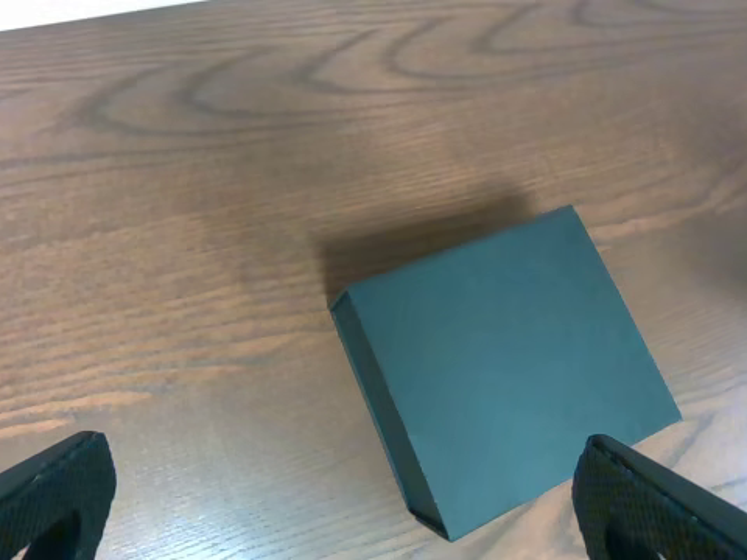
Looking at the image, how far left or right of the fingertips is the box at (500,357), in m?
0.115 m to the right.
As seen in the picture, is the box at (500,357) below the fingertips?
No.
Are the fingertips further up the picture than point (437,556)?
Yes.
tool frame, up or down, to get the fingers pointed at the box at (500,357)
Down.
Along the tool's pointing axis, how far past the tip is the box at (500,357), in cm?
23.0 cm.
